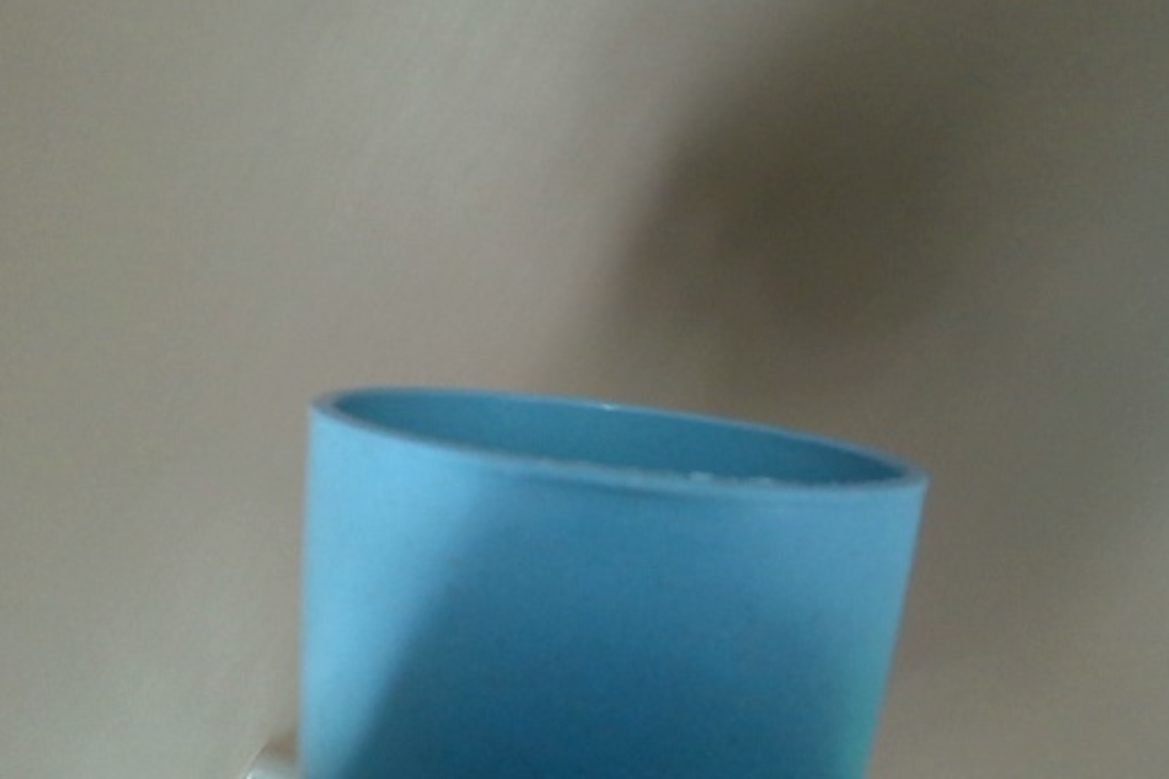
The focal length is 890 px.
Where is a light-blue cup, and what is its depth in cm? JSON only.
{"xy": [608, 691], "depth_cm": 8.4}
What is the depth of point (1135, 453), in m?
0.334
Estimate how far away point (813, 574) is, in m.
0.088
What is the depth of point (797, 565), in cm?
8.7
